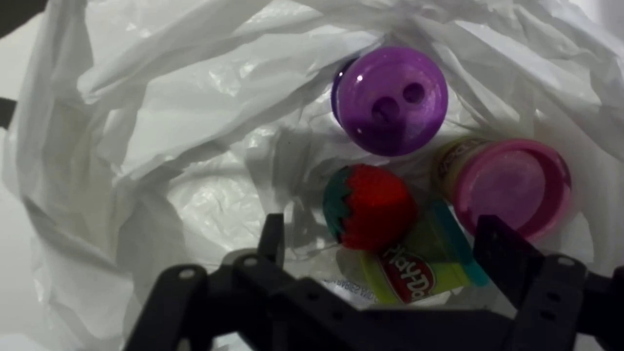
**open gripper how much for the purple can @ (388, 89)? No need to be exact. Spell it out.**
Four centimetres

**Give me the range from the camera to the plastic bag @ (176, 139). No need to be exact. Spell it out.**
Seventeen centimetres

**How far is the purple can @ (388, 89) from where the picture was taken? No need to be exact. Spell it out.**
Fourteen centimetres

